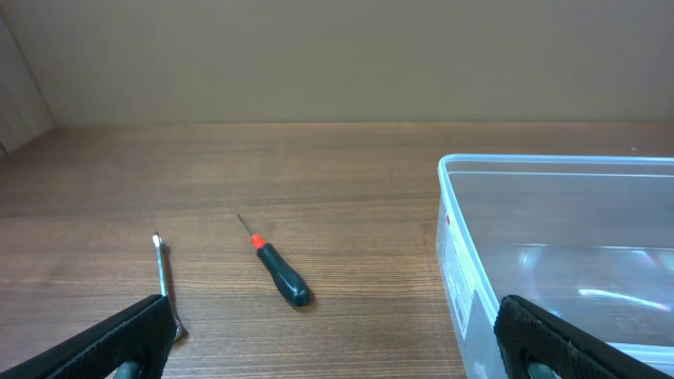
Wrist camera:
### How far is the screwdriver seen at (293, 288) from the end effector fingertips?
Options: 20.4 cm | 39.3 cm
20.4 cm

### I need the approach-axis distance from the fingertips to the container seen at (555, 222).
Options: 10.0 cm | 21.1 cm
21.1 cm

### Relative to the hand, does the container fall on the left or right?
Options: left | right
right

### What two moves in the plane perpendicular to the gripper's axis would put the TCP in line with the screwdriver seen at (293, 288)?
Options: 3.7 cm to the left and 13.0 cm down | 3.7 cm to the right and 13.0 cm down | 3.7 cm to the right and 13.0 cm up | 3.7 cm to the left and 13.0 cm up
3.7 cm to the left and 13.0 cm down

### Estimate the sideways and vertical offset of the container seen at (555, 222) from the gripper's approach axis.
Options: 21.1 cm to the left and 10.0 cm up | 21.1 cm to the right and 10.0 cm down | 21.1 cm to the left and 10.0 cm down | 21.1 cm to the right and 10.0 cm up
21.1 cm to the right and 10.0 cm down

